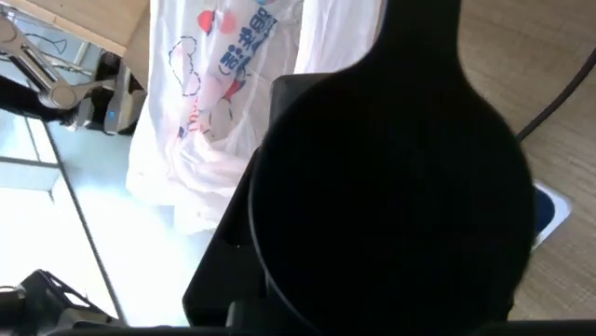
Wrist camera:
How far away does the spot at pixel 528,61 sit from the point where this was shot? Tell me briefly.
It's roughly 21.5 cm from the lens.

How far does the spot at pixel 216,83 lie from the point of view of this shot? Tell me briefly.
About 38.3 cm.

Is it the spot at pixel 68,103 or the spot at pixel 572,233 that's farther from the camera? Tell me briefly.
The more distant is the spot at pixel 68,103.

Which one's nearer, the spot at pixel 91,105 or the spot at pixel 502,26? Tell me briefly.
The spot at pixel 502,26, I think.

How far is the spot at pixel 216,83 located from the spot at pixel 128,222? Tell me briefly.
174.6 cm or so.

